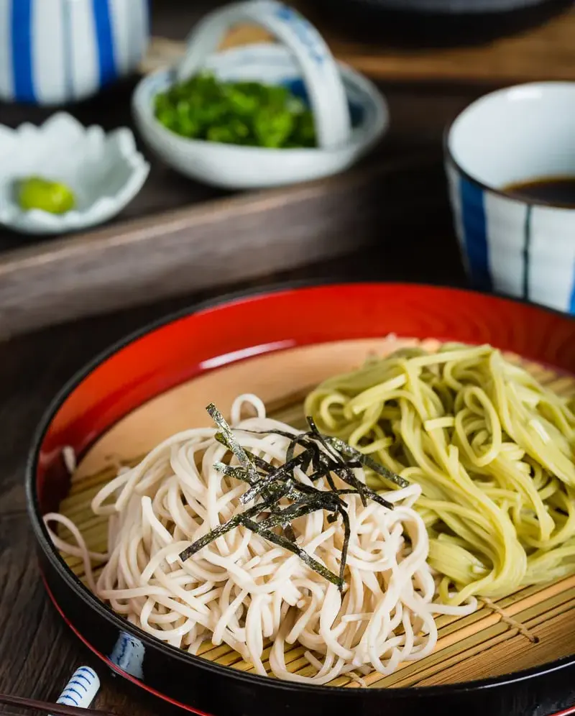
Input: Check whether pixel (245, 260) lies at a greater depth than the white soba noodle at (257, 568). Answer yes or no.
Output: Yes
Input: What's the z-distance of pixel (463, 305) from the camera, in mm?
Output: 623mm, roughly.
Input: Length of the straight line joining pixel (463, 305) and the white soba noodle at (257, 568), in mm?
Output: About 183mm.
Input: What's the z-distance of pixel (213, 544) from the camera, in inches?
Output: About 19.6in.
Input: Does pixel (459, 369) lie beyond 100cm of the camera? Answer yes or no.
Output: No
